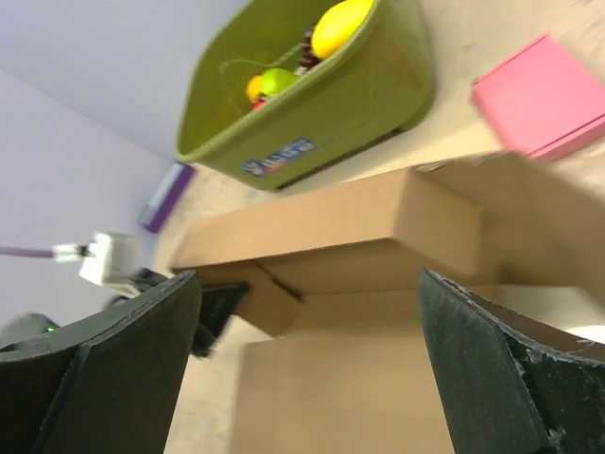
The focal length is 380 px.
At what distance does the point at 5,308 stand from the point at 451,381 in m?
0.835

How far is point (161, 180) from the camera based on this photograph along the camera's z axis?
1010mm

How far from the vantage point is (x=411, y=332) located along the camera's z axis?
385 mm

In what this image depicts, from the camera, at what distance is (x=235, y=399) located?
0.529m

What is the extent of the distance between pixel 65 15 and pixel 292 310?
0.661 m

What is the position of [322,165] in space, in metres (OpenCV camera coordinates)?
(0.031, -0.095, 0.585)

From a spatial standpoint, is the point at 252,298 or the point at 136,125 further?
the point at 136,125

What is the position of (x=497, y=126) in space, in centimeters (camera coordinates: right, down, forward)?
(20.2, -10.4, 38.3)

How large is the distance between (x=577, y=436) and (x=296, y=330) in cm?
45.1

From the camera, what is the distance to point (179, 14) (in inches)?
25.84

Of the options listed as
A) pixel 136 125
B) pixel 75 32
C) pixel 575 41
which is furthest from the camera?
pixel 136 125

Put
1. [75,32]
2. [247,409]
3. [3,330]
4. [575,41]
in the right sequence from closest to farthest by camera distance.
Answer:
[3,330] < [575,41] < [247,409] < [75,32]

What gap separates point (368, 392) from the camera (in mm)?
394

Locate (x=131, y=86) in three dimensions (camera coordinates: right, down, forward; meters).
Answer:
(-0.370, -0.303, 0.814)

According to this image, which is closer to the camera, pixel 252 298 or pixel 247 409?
pixel 252 298

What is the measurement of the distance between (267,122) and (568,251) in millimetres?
340

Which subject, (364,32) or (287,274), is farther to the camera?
(287,274)

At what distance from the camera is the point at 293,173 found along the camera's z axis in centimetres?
57.1

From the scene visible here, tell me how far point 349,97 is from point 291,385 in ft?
1.170

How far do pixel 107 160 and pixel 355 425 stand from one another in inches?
32.88

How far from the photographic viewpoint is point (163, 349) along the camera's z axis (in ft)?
0.372

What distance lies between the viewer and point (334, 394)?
42.1cm

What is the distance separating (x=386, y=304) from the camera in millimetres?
418
